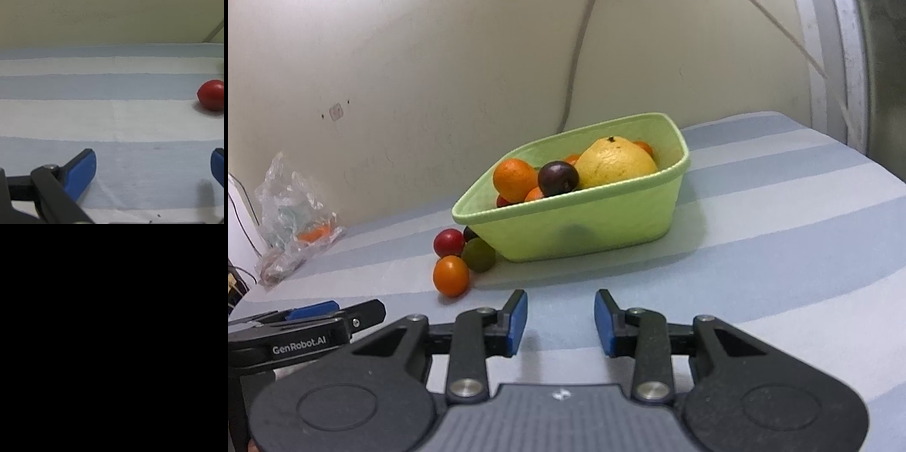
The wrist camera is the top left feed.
distance camera to the striped cloth at 49,113	248 mm
range to the point at 100,65	335 mm
foreground pick, the point at 149,179 vs the point at 0,113	The point at 149,179
depth to the point at 203,171	173 mm
the point at 63,112 camera distance	248 mm
the point at 214,92 camera range	218 mm
the point at 106,62 depth value	343 mm
